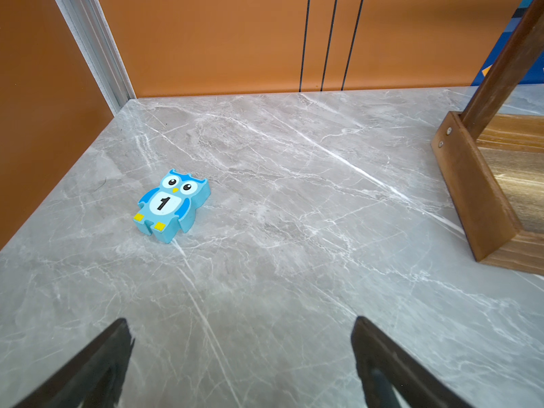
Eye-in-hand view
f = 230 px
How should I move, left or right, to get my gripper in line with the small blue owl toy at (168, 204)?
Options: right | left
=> left
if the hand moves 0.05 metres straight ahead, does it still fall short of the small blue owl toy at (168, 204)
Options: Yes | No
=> Yes
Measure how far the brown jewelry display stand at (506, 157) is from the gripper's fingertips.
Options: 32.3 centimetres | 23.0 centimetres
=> 32.3 centimetres
